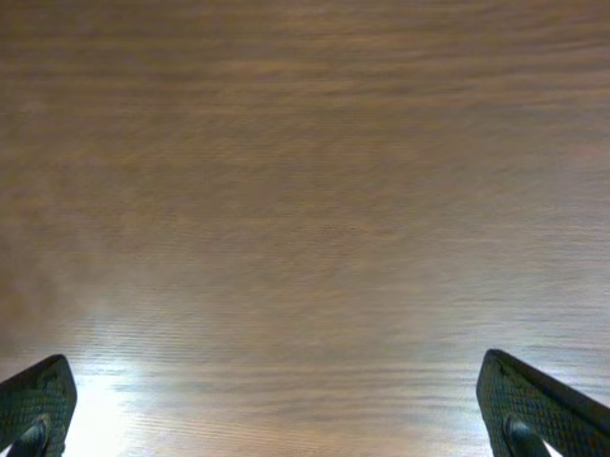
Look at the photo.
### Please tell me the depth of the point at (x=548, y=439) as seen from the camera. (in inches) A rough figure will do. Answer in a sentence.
I'd say 3 inches.

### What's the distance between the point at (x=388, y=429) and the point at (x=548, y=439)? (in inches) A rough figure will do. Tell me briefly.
Close to 7 inches.

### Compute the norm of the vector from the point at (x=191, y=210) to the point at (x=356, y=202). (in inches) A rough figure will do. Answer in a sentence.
They're about 3 inches apart.

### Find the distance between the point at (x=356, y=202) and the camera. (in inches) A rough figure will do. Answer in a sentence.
The camera is 8 inches from the point at (x=356, y=202).

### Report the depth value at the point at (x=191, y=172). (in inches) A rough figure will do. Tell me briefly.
Close to 8 inches.

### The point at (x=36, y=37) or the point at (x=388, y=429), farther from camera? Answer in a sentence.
The point at (x=388, y=429) sits farther back.

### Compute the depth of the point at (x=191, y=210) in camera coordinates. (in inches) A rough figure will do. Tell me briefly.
Roughly 8 inches.

